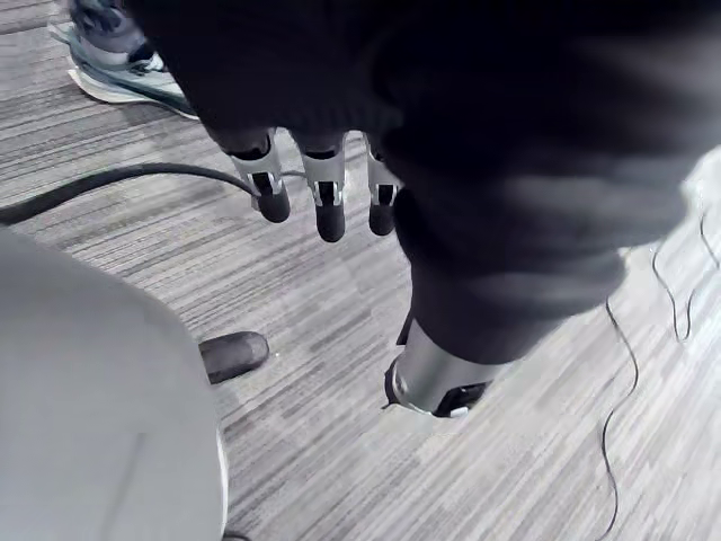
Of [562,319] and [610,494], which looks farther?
[610,494]

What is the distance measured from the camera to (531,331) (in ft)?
0.285

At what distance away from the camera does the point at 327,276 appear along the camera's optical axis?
2.223 ft

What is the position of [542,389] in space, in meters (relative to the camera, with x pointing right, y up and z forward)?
(0.434, -0.270, 0.863)

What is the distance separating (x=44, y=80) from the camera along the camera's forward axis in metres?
0.548

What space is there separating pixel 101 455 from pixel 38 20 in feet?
2.631

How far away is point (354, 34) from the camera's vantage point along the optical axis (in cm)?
4.9

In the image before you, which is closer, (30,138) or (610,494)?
(30,138)

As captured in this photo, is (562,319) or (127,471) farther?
(127,471)

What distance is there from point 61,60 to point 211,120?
75.7cm

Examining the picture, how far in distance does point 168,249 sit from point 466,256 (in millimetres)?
630

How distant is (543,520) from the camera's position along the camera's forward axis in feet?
2.639

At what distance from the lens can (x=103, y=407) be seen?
13.1 cm

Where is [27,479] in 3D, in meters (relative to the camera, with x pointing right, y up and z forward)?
(-0.110, -0.063, 0.108)

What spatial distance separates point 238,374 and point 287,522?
26.7 cm

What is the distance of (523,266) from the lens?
0.224ft

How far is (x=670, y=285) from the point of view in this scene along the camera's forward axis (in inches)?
46.40

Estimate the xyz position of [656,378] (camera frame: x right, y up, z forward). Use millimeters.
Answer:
(891, -299, 1068)

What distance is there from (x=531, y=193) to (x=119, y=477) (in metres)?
0.168

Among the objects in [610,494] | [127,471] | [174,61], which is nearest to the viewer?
[174,61]

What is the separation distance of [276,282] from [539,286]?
0.605 metres

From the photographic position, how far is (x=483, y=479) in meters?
0.754

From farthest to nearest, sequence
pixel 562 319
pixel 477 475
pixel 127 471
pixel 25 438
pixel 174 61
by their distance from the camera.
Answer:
pixel 477 475
pixel 127 471
pixel 25 438
pixel 562 319
pixel 174 61
